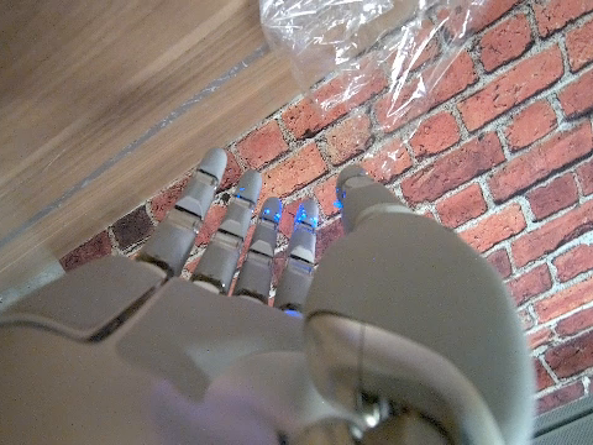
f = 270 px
1. Where along the depth axis is the point at (261, 171), counting from the camera, in millimetres?
About 511 mm
2. Between the point at (476, 183) and the point at (261, 171), what's the distance, in millimetres?
About 396 mm
3. Depth check: which is nearer the camera, the point at (194, 109) or the point at (484, 73)?
The point at (194, 109)
4. What's the camera's distance to the point at (437, 48), in millimetres?
About 498 mm
5. Depth of the point at (538, 151) from the viewer, in millimetres?
About 536 mm
